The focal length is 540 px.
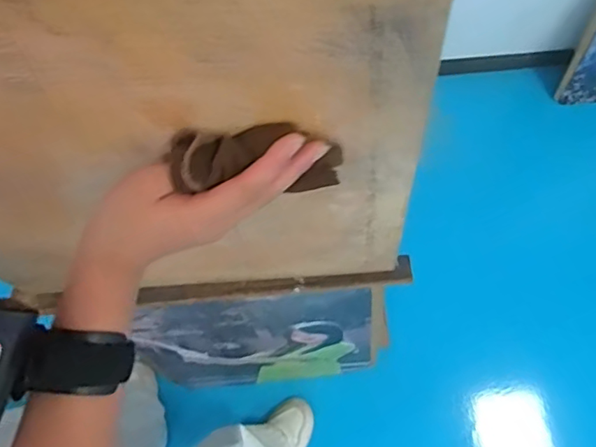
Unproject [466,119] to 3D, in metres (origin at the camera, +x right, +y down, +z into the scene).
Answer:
(0.642, -0.395, 1.964)

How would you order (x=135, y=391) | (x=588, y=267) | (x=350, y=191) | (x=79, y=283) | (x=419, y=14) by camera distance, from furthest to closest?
(x=588, y=267), (x=135, y=391), (x=350, y=191), (x=79, y=283), (x=419, y=14)

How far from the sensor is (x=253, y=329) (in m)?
0.931

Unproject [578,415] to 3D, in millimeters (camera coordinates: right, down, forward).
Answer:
(891, 605, 1701)

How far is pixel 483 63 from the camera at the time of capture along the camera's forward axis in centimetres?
137.5

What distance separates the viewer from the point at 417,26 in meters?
0.258

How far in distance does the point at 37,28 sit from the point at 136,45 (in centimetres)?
4.4

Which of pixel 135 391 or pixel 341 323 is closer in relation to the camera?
pixel 341 323

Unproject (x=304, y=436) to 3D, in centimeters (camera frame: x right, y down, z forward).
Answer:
(2.1, 44.7, 122.9)

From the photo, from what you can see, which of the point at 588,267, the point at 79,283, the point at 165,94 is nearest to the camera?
the point at 165,94

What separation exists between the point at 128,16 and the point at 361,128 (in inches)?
6.33

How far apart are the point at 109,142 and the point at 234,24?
152 mm

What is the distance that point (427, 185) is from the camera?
208.9 cm

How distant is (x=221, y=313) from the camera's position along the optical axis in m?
0.861

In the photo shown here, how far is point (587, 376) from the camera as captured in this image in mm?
1762

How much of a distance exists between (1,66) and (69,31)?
0.051 m

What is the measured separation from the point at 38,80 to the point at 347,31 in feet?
0.560

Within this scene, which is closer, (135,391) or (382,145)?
(382,145)

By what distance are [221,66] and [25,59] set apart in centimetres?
9.8

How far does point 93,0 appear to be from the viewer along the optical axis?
0.249m

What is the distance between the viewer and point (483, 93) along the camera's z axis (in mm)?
1897

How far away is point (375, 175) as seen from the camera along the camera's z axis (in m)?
0.426

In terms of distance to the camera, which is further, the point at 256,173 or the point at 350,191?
the point at 350,191
